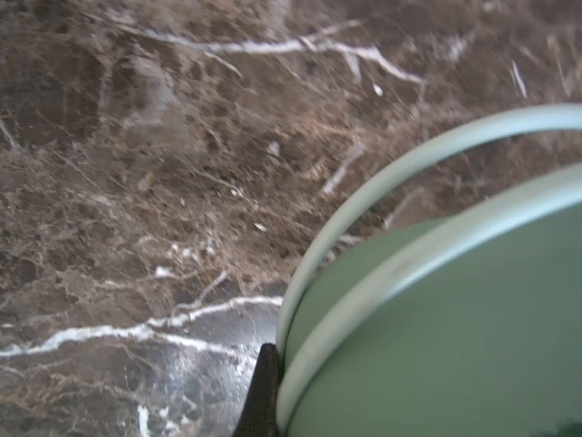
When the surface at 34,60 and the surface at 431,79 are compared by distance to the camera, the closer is the surface at 34,60.
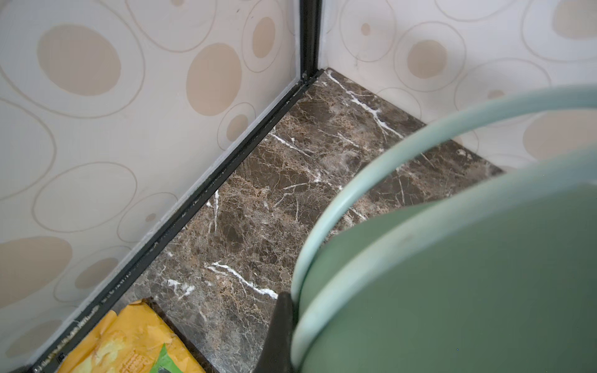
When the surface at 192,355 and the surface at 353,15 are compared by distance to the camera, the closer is the surface at 192,355.
